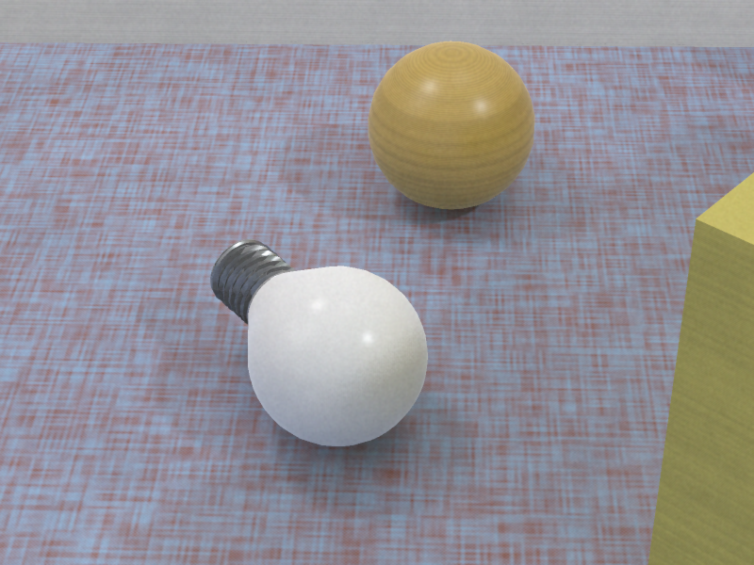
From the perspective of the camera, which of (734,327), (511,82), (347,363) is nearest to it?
(734,327)

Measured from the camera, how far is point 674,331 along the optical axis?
0.554m

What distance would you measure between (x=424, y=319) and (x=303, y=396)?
0.098 m

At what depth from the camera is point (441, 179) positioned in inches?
22.88

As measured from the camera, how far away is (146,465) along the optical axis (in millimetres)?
504

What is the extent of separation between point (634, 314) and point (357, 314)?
133 mm

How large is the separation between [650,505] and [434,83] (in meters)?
0.184

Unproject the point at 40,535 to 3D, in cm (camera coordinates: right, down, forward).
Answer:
(-10.7, 8.0, 48.0)

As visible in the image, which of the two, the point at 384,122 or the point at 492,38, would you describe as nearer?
the point at 384,122

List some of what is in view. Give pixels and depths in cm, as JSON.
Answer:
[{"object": "ball", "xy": [451, 125], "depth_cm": 57.2}]

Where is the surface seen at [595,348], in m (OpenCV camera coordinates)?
(0.079, 0.024, 0.547)

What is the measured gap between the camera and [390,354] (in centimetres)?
47.7

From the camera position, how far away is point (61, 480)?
499 millimetres

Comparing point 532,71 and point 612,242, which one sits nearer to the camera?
point 612,242

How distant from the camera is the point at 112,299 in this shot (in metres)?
0.574

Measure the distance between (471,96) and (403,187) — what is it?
0.047 metres

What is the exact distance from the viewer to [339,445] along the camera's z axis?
494mm

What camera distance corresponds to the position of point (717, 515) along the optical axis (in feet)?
1.175
